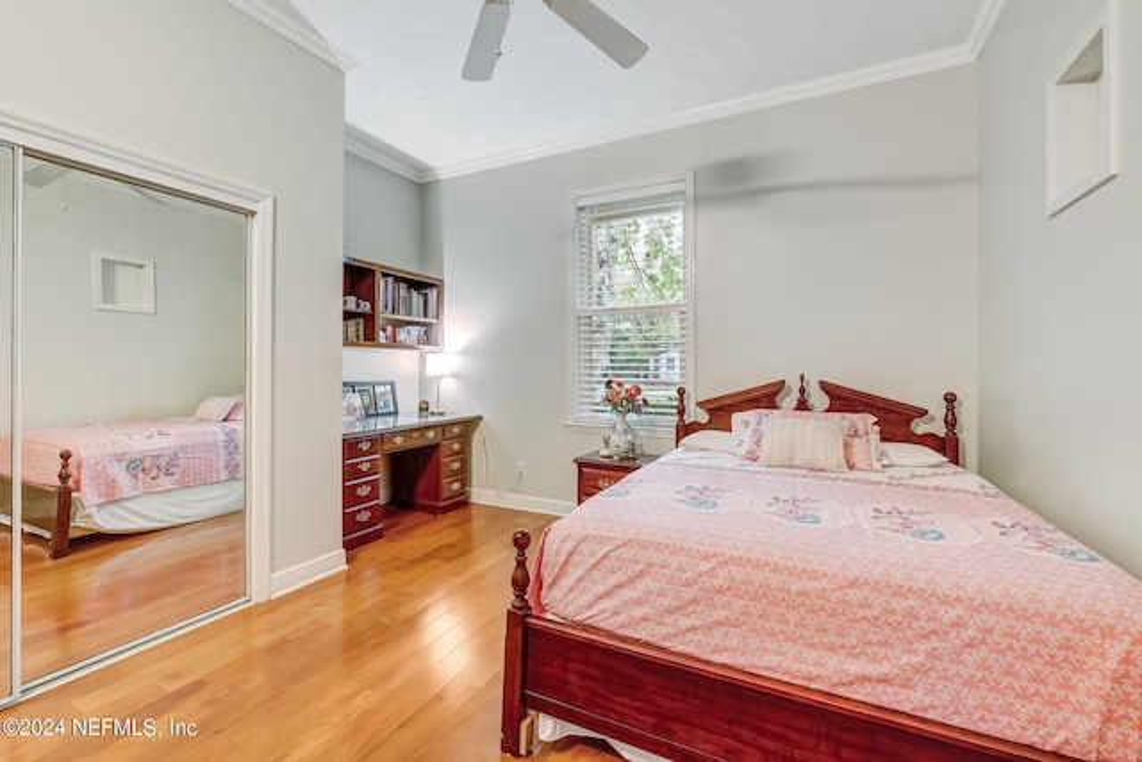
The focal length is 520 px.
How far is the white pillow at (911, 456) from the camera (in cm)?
271.7
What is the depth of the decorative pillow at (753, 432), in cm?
299.2
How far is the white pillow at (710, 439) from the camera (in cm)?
322.3
